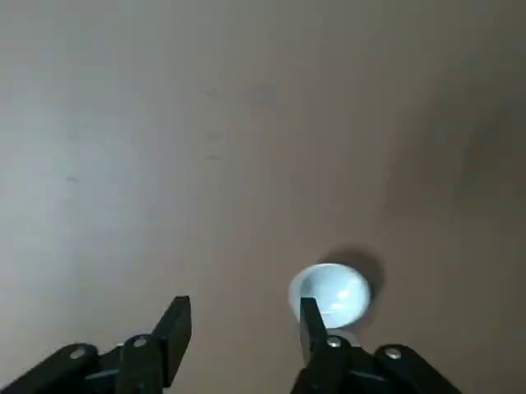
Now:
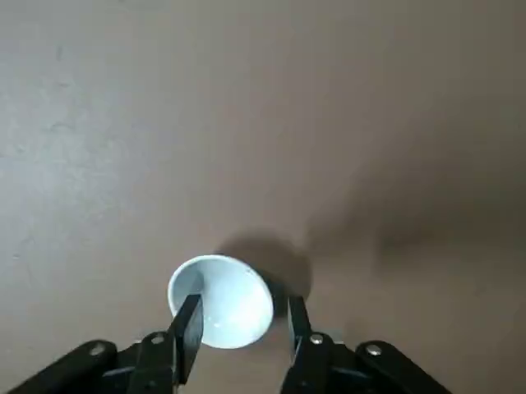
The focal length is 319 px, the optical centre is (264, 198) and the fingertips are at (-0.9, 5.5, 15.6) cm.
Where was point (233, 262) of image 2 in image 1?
[342, 265]
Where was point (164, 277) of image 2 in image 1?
[284, 283]
